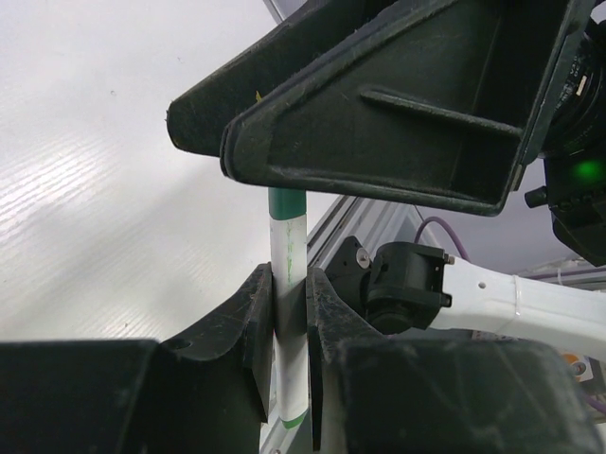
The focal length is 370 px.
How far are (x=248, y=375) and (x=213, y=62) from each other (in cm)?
41.6

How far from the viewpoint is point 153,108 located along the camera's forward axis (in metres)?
0.352

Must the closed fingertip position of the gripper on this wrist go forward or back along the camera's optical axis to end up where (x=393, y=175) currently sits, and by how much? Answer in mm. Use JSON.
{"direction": "back", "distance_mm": 50}

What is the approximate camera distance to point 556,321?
32.5 cm

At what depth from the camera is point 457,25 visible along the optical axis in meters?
0.097

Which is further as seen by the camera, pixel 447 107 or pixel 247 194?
pixel 247 194

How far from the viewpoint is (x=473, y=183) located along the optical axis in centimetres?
10.6

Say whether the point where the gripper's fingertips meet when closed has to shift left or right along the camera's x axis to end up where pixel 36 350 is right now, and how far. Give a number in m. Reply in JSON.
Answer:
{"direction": "left", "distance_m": 0.019}

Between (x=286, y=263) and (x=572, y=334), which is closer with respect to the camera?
(x=286, y=263)

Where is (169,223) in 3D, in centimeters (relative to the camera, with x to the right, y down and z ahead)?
(-12.4, -0.8, 33.8)

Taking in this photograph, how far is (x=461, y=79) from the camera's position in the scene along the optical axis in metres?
0.102

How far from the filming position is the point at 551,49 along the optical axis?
0.094m

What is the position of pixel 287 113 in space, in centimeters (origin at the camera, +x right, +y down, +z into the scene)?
(-0.4, -2.6, 8.1)

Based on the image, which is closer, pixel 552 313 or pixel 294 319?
pixel 294 319

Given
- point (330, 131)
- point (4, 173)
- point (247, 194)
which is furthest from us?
point (247, 194)

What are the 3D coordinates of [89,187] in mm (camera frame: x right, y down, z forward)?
(-174, -36, 295)

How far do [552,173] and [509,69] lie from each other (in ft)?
0.397

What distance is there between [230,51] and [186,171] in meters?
0.178

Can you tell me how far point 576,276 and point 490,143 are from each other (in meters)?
0.564

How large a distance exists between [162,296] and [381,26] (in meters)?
0.291

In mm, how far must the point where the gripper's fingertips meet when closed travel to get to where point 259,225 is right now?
270

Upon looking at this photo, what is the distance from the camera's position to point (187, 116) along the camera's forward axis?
0.344ft

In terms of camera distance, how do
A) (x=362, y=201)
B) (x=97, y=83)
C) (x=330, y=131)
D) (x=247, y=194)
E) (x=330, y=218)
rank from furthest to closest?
(x=362, y=201), (x=330, y=218), (x=247, y=194), (x=97, y=83), (x=330, y=131)

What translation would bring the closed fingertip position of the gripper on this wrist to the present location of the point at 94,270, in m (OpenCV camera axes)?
(-0.158, 0.014, 0.135)

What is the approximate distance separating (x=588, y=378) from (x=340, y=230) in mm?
380

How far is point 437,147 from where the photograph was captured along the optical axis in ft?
0.341

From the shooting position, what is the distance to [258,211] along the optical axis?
418 mm
